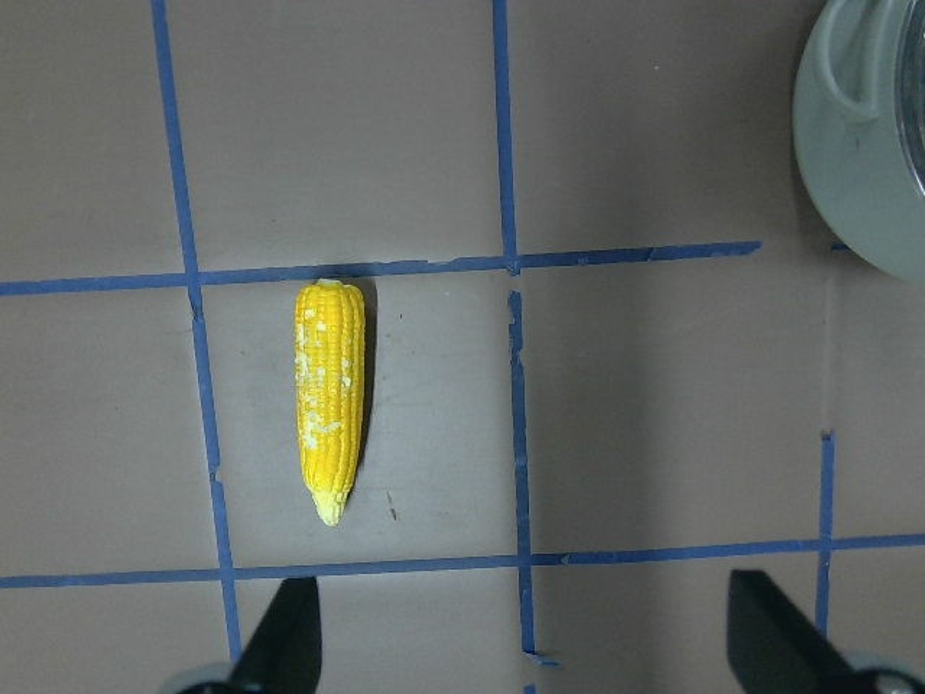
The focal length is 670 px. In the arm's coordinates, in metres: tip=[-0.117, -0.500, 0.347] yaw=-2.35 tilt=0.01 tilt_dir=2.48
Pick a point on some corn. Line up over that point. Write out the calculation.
Corn: at (328, 307)
Where the gripper would land: (485, 368)
Gap right in the image ≈ -0.107 m
Gap up in the image ≈ 0.052 m
Image right, in the arm's axes = (cos(yaw), sin(yaw)) = (cos(-2.35), sin(-2.35)) = (-0.703, -0.711)
Image up, in the arm's axes = (-sin(yaw), cos(yaw)) = (0.711, -0.703)
Move = gap right · image right + gap up · image up = -0.107 · (-0.703, -0.711) + 0.052 · (0.711, -0.703) = (0.112, 0.040) m
Target = tip + move = (-0.117, -0.500) + (0.112, 0.040) = (-0.005, -0.460) m
Distance to move = √(0.112² + 0.040²) = 0.119 m
Lined up before moving (within 0.02 m)? 0.119 ≥ 0.02, so no
